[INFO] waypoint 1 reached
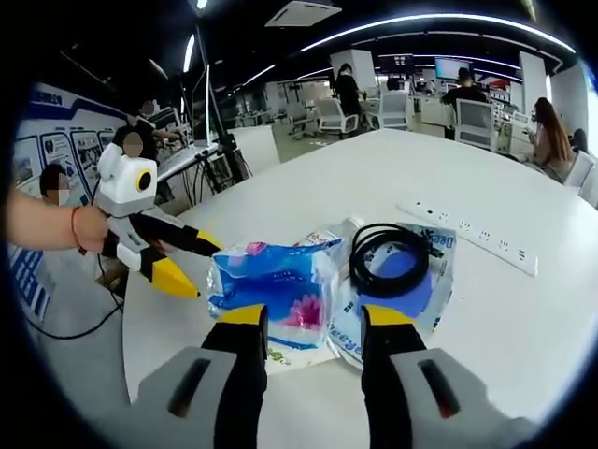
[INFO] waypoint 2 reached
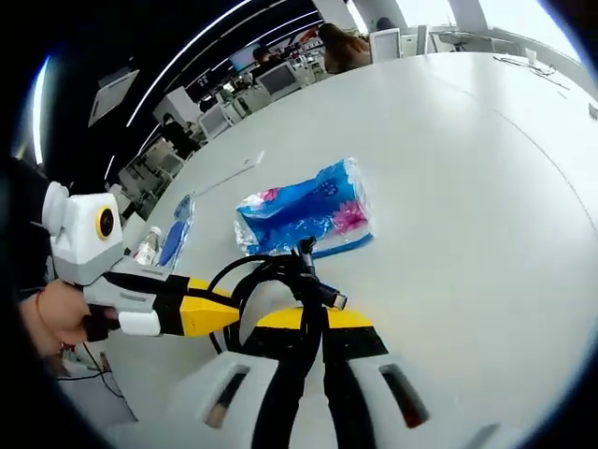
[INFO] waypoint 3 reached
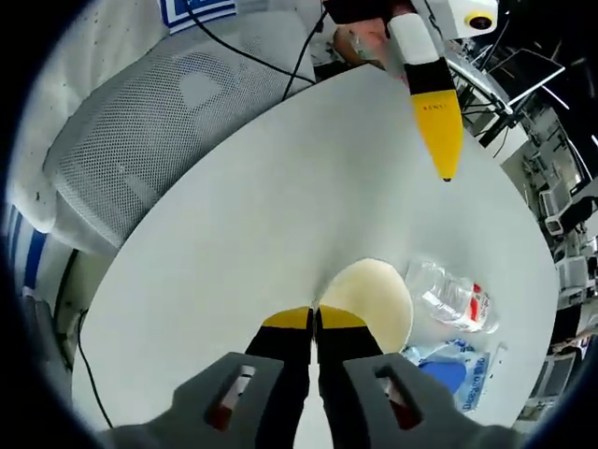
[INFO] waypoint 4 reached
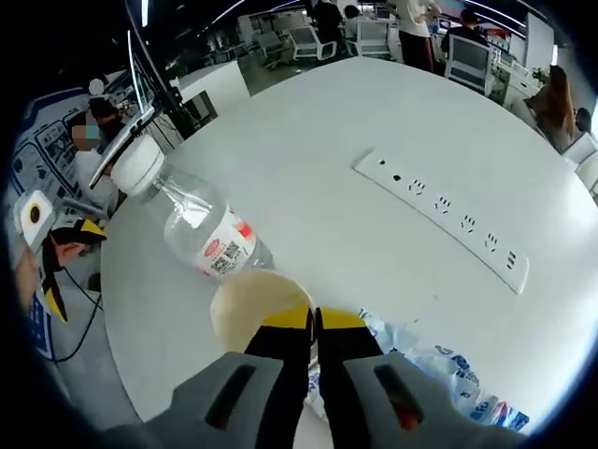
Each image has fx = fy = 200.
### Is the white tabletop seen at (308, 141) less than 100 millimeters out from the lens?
No.

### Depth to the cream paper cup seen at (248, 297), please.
The distance between the lens and the cream paper cup seen at (248, 297) is 115 millimeters.

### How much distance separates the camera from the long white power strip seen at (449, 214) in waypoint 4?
As far as I can tell, the long white power strip seen at (449, 214) in waypoint 4 is 201 millimeters from the camera.

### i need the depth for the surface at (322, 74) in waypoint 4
Relative to the camera, the surface at (322, 74) in waypoint 4 sits at a depth of 525 millimeters.

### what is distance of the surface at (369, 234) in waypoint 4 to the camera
The depth at the surface at (369, 234) in waypoint 4 is 210 millimeters.

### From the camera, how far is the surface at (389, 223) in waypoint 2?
In camera coordinates, the surface at (389, 223) in waypoint 2 has a depth of 162 millimeters.

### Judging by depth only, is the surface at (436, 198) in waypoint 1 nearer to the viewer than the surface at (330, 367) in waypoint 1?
No.

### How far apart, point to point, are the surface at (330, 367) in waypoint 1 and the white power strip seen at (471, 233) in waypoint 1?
Measured in 3D, the distance from the surface at (330, 367) in waypoint 1 to the white power strip seen at (471, 233) in waypoint 1 is 288 millimeters.

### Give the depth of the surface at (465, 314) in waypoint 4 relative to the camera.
The distance between the lens and the surface at (465, 314) in waypoint 4 is 138 millimeters.

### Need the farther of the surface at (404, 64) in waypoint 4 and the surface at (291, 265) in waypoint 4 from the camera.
Between the surface at (404, 64) in waypoint 4 and the surface at (291, 265) in waypoint 4, the object deeper in the scene is the surface at (404, 64) in waypoint 4.

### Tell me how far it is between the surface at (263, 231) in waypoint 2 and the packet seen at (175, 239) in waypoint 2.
In the real scene, the surface at (263, 231) in waypoint 2 and the packet seen at (175, 239) in waypoint 2 are separated by 265 millimeters, point to point.

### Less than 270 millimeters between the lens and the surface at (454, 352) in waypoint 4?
Yes.

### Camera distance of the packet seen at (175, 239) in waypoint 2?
The picture puts the packet seen at (175, 239) in waypoint 2 at a depth of 338 millimeters.

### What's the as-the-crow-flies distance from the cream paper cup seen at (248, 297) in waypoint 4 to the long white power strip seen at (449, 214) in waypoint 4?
The distance of the cream paper cup seen at (248, 297) in waypoint 4 from the long white power strip seen at (449, 214) in waypoint 4 is about 235 millimeters.

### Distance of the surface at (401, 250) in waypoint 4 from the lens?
As far as I can tell, the surface at (401, 250) in waypoint 4 is 194 millimeters from the camera.

